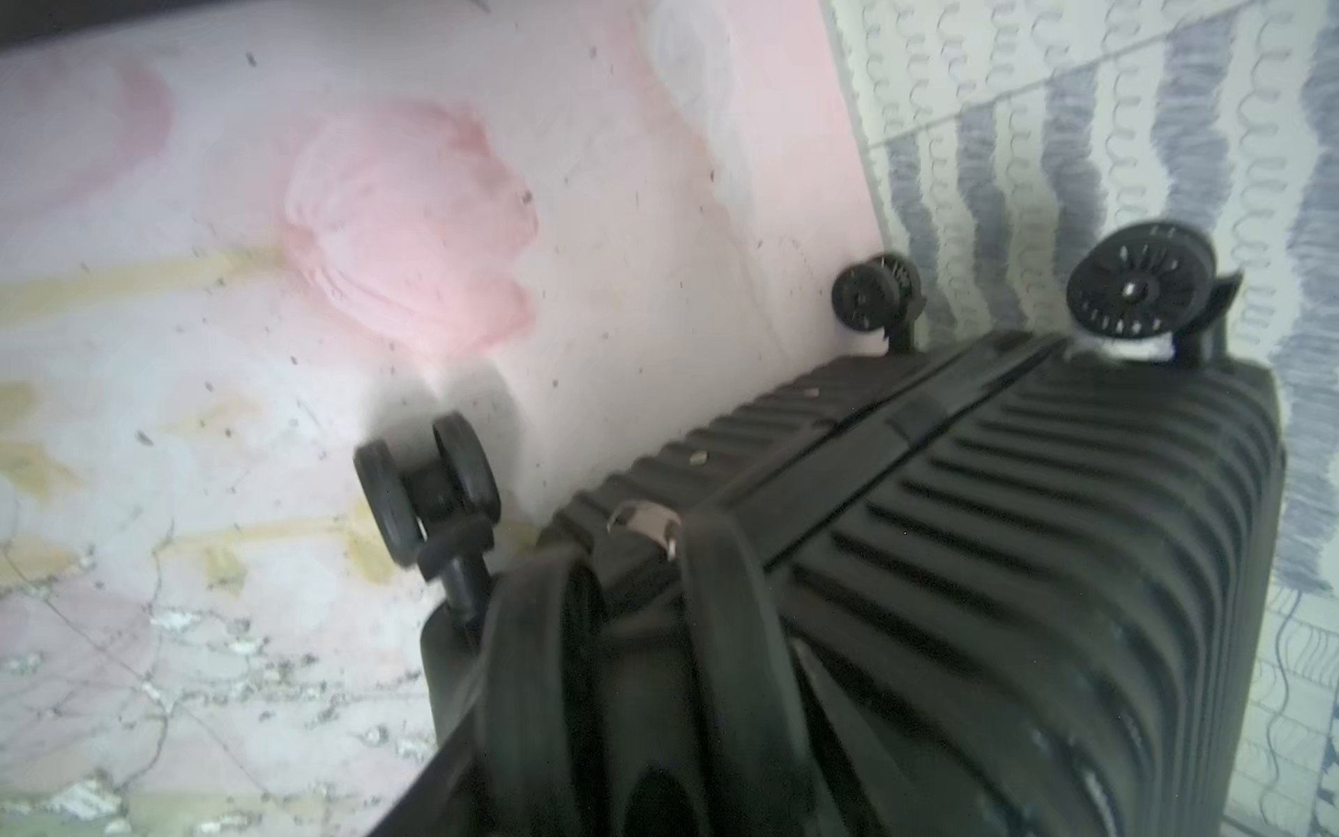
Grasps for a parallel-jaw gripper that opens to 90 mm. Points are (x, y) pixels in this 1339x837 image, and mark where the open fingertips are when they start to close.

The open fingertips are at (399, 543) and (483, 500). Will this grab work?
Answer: No

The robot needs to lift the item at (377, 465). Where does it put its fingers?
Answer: [[354, 549], [510, 479]]

